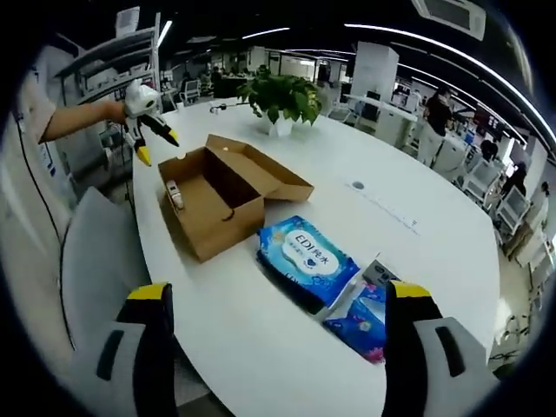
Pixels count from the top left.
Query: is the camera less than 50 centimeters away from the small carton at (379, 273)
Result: Yes.
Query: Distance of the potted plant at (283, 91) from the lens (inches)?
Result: 24.1
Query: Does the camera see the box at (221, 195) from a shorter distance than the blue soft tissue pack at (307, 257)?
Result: No.
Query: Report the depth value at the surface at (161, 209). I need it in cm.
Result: 41.4
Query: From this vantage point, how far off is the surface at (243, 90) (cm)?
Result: 65.9
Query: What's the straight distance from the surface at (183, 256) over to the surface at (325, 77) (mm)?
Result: 6515
